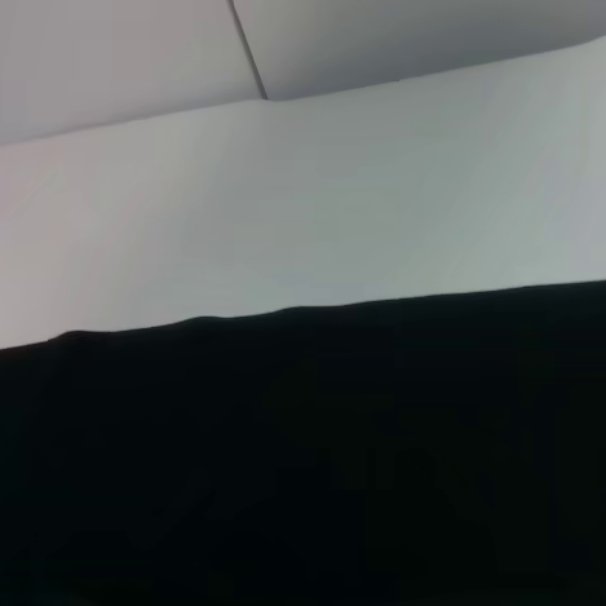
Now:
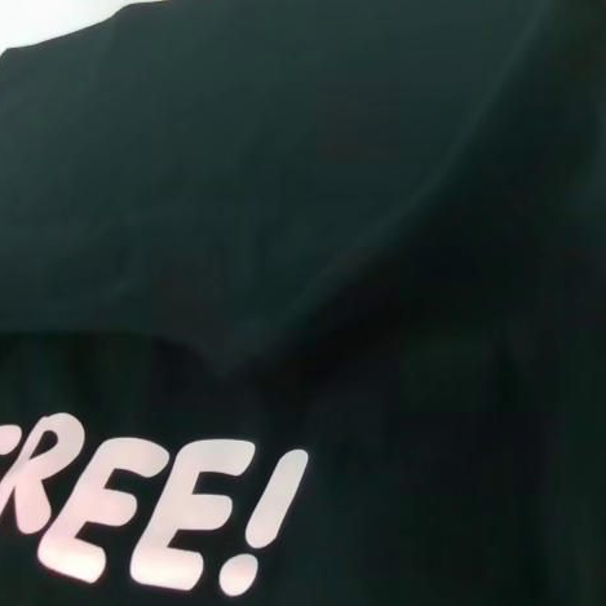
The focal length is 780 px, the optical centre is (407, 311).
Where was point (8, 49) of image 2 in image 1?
out of view
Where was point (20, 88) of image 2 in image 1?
out of view
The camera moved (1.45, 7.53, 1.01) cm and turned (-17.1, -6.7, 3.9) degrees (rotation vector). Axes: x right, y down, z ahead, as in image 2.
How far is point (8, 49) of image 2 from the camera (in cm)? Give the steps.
Same point in image 1: out of view, so can't triangulate
Estimated depth ≈ 60.7 cm
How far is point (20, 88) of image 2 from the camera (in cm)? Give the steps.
Same point in image 1: out of view, so can't triangulate
Estimated depth ≈ 55.4 cm
